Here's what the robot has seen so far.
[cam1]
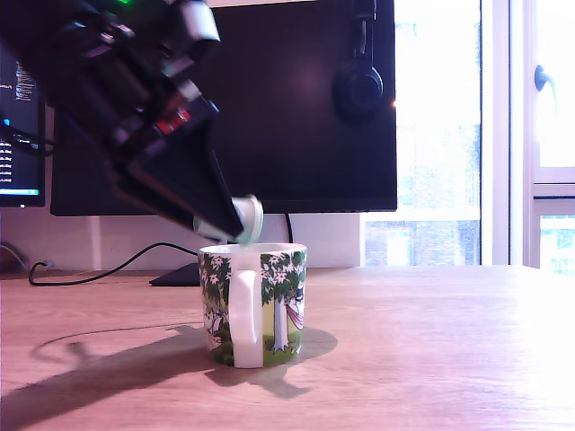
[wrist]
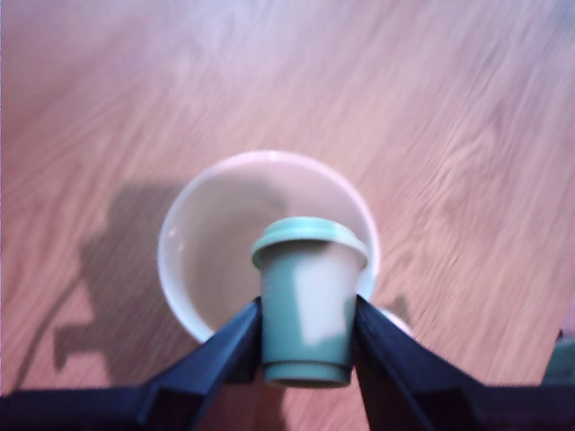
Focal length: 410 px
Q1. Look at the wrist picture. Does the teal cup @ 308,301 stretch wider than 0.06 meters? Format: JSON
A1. {"value": false}

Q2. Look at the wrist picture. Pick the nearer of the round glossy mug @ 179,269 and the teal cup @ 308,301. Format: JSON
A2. {"value": "teal cup"}

